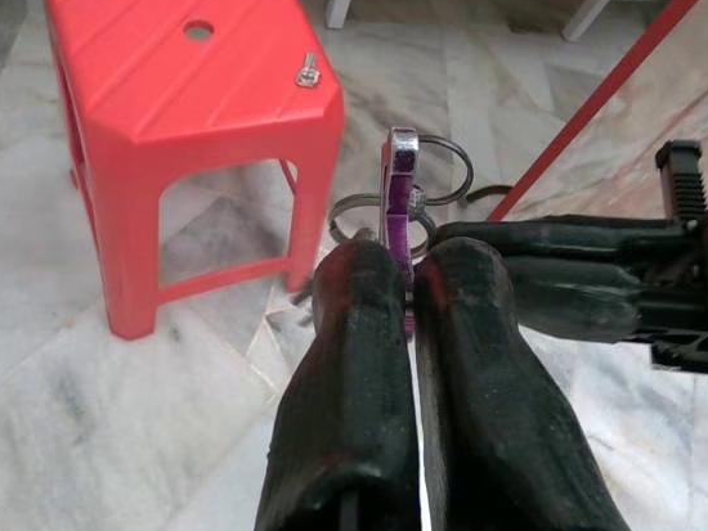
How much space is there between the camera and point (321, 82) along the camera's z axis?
564 mm

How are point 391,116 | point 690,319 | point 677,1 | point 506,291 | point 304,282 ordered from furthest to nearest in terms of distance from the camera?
point 391,116
point 304,282
point 677,1
point 690,319
point 506,291

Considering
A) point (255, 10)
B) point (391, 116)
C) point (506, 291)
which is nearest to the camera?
point (506, 291)

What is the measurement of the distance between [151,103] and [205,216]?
18.30 inches

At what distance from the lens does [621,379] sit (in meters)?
1.047

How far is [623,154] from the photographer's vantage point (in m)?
0.587

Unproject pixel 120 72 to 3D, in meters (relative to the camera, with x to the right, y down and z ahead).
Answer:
(-0.225, -0.186, 0.501)

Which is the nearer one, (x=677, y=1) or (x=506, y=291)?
(x=506, y=291)

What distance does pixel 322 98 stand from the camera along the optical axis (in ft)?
1.829

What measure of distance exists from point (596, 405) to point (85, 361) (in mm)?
910

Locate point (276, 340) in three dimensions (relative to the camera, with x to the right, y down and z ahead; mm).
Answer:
(-131, 125, 890)

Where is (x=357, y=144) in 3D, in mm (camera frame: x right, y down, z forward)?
(8, -259, 1105)

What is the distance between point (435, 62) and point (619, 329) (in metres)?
1.258

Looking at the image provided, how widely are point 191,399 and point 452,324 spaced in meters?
0.811

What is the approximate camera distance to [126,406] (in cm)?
78.7

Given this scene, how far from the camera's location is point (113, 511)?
72.8cm

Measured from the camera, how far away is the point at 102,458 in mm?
752

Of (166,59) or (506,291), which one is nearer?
(506,291)

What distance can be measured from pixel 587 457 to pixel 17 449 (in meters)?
0.858

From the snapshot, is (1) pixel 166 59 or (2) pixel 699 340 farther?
(1) pixel 166 59

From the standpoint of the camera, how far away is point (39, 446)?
73.8cm

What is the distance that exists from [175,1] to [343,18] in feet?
2.397

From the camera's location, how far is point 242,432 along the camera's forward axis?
0.814m
